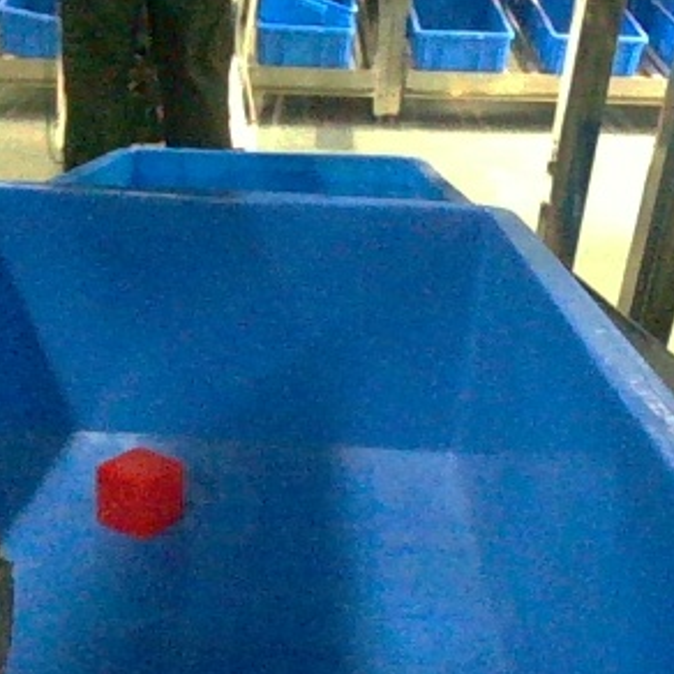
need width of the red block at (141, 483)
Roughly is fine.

5 centimetres

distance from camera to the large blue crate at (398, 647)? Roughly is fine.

44 centimetres

